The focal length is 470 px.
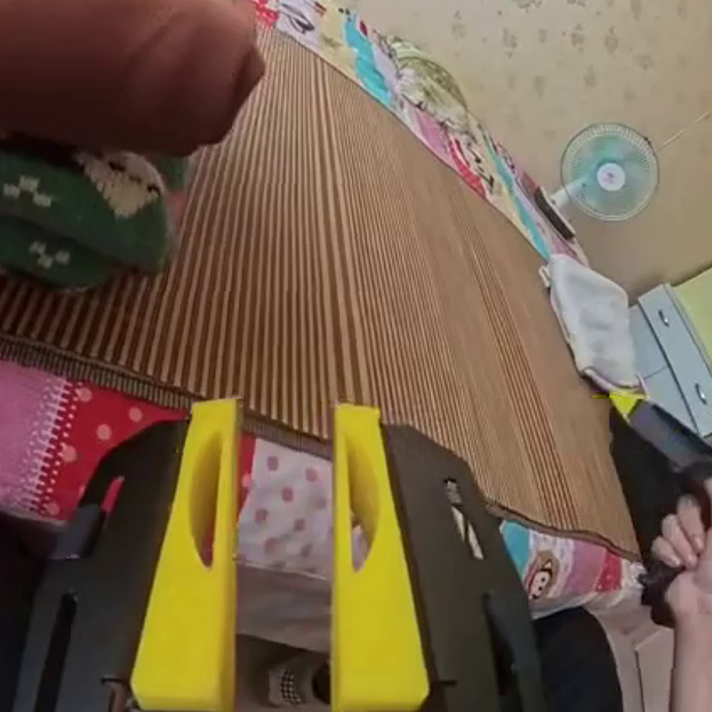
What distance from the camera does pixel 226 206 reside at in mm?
427

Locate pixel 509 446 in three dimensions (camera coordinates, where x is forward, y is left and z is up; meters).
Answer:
(0.595, -0.200, -0.113)

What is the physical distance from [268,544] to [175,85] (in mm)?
275

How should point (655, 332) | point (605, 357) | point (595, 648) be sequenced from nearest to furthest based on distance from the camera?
point (595, 648)
point (605, 357)
point (655, 332)

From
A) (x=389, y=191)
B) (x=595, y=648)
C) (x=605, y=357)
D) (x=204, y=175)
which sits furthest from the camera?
(x=605, y=357)

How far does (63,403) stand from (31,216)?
106 mm

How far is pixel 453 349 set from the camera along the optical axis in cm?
61.2

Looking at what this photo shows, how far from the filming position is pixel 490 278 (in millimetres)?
910

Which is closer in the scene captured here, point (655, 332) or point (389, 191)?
point (389, 191)

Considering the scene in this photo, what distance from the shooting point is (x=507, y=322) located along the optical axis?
0.848 meters

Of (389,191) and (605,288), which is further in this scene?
(605,288)

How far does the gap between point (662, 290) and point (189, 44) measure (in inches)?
125.31

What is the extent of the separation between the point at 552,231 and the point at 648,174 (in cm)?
50.5

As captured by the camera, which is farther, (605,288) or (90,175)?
(605,288)

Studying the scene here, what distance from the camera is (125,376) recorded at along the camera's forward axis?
26.3 cm

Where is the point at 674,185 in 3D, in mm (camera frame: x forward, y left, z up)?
(2189, -1709, 938)

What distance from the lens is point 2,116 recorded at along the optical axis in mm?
133

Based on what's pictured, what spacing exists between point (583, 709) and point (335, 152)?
0.842 meters

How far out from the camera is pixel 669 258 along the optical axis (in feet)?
8.418

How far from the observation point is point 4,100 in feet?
0.419

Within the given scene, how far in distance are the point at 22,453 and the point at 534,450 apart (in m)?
0.622

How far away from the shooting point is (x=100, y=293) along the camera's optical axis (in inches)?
11.09

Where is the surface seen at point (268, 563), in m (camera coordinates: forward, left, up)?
(0.310, 0.060, -0.146)
